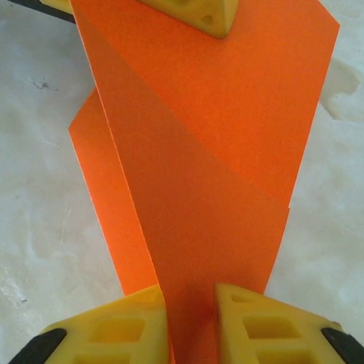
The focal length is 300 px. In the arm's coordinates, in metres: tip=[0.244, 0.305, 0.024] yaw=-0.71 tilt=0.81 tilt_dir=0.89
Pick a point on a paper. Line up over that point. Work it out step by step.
Paper: at (209, 151)
Where the gripper would land: (195, 297)
Gap right in the image: about 0.005 m
Gap up in the image: about 0.045 m
Image right, in the arm's axes = (cos(yaw), sin(yaw)) = (cos(-0.71), sin(-0.71)) = (0.758, -0.652)
Image up, in the arm's axes = (-sin(yaw), cos(yaw)) = (0.652, 0.758)
Move = gap right * image right + gap up * image up = 0.005 * (0.758, -0.652) + 0.045 * (0.652, 0.758) = (0.033, 0.031) m
Target = tip + move = (0.244, 0.305) + (0.033, 0.031) = (0.277, 0.336) m
Distance to move = sqrt(0.033^2 + 0.031^2) = 0.045 m
Lined up to begin with (within 0.02 m)? 0.045 >= 0.02, so no
